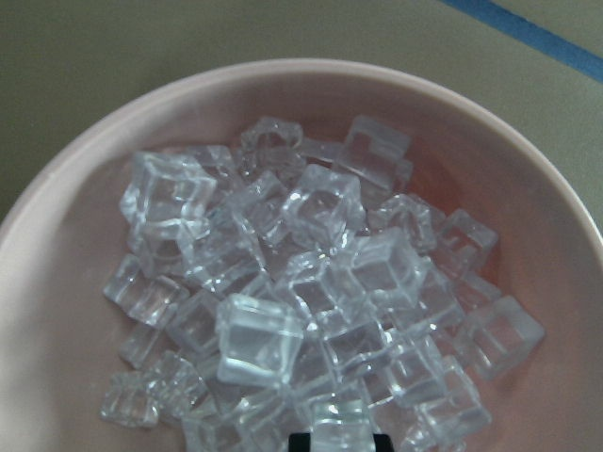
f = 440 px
Check whether the distance from the camera to point (159, 204) exceeds 60 mm. Write 1 for yes and 0 for no. 1
Where along the depth axis is point (285, 17), counting from the camera? 205 mm.
Tell me how far into the scene point (467, 44) sits, measured from the camera. 211 mm.
What's nearer the camera in this picture, point (88, 138) or point (497, 37)? Point (88, 138).
distance from camera to point (546, 389)? 163 mm.
